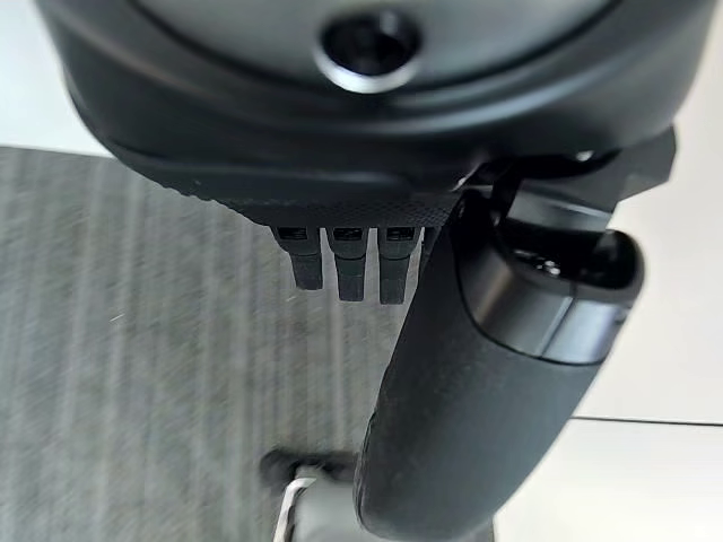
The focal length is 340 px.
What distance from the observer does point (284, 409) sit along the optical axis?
1.623ft

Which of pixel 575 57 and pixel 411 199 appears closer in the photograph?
pixel 575 57

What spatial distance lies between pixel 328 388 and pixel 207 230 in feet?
0.996

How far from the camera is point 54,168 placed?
47.1cm

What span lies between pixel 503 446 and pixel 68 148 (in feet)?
2.169

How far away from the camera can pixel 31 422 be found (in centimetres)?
39.8

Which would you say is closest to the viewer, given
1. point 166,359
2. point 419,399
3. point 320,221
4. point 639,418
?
point 419,399

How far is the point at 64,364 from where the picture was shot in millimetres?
423

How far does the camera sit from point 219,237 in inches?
20.55

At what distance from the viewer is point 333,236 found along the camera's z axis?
131mm

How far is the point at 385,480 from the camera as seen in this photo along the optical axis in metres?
0.084

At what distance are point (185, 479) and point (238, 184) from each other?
1.674ft

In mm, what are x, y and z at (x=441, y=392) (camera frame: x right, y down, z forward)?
(12, 21, 66)

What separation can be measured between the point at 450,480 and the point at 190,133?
82mm

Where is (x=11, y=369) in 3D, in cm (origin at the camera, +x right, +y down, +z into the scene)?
(-44.3, 10.2, 40.4)

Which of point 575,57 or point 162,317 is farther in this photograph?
point 162,317

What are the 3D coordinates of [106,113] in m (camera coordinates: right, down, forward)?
(-0.040, -0.026, 0.050)

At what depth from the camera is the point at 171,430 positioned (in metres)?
0.443

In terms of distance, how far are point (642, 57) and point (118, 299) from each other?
0.568 meters

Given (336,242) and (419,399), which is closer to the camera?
(419,399)

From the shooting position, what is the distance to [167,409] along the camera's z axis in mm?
448

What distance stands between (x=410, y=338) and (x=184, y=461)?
0.500 meters

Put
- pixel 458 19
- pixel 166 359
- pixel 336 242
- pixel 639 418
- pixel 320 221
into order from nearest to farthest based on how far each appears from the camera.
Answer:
pixel 458 19, pixel 320 221, pixel 336 242, pixel 639 418, pixel 166 359
